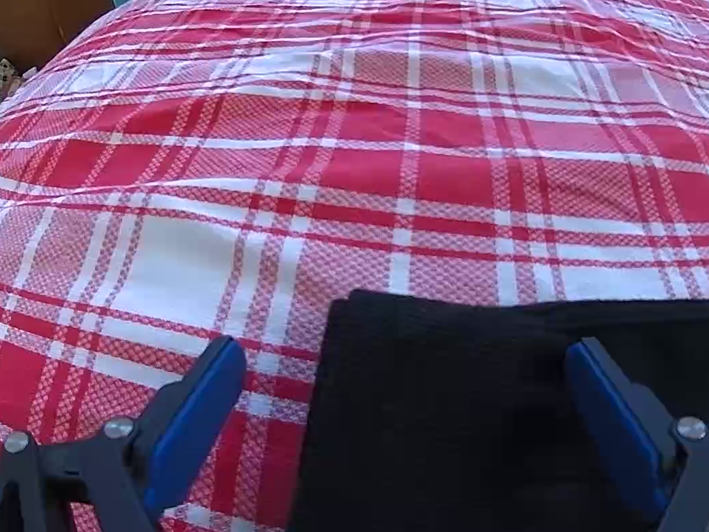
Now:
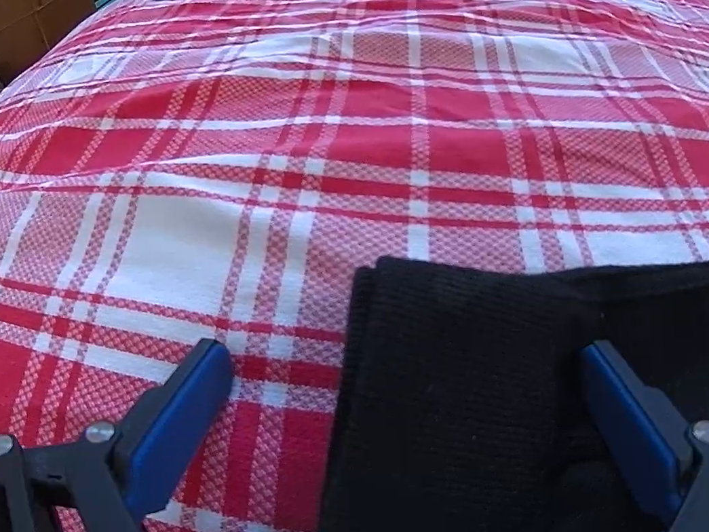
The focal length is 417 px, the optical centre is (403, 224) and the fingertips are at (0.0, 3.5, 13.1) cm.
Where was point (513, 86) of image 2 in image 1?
[508, 110]
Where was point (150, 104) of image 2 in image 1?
[157, 120]
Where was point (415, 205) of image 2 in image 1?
[399, 233]
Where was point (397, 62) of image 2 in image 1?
[396, 82]
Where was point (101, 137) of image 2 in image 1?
[110, 152]
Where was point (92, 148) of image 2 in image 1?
[102, 163]
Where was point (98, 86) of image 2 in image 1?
[108, 97]
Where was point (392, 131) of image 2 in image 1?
[384, 157]
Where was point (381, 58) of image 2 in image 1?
[380, 77]
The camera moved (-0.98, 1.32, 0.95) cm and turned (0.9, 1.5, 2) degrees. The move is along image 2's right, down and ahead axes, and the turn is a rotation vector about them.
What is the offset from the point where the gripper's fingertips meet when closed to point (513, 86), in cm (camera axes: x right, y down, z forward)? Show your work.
Same point in image 1: (508, 110)
Lens distortion: too large to triangulate
Depth: about 20.3 cm
Right of the camera: about 5.7 cm
Down from the camera: about -7.2 cm
Offset = (right, down, depth) - fingertips = (5.7, -7.2, 20.3) - (0.0, 3.5, 13.1) = (5.7, -10.7, 7.2) cm
Between the fingers? no
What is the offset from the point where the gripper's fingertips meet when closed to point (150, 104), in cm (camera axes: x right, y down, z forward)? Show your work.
Same point in image 1: (157, 120)
Lens distortion: too large to triangulate
Depth: about 18.6 cm
Right of the camera: about -13.4 cm
Down from the camera: about -6.4 cm
Offset = (right, down, depth) - fingertips = (-13.4, -6.4, 18.6) - (0.0, 3.5, 13.1) = (-13.4, -9.9, 5.5) cm
Between the fingers? no
